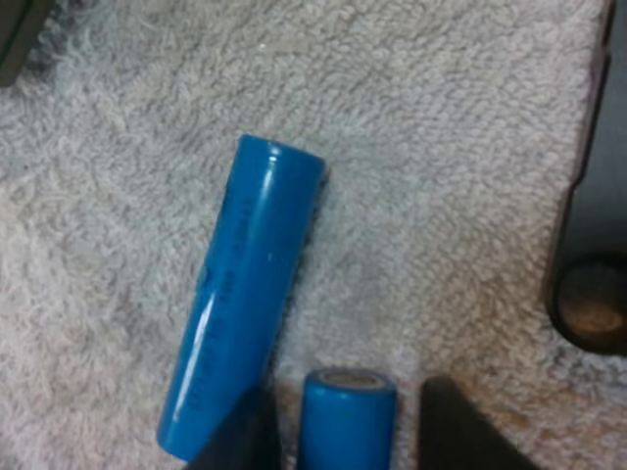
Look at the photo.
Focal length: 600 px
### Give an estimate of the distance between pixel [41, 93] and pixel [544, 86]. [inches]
4.2 inches.

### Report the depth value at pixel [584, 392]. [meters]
0.103 meters.

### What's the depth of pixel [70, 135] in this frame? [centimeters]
13.2 centimeters.

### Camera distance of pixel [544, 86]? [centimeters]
10.4 centimeters.

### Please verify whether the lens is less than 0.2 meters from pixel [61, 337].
Yep.

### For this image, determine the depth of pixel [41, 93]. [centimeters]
13.4 centimeters.

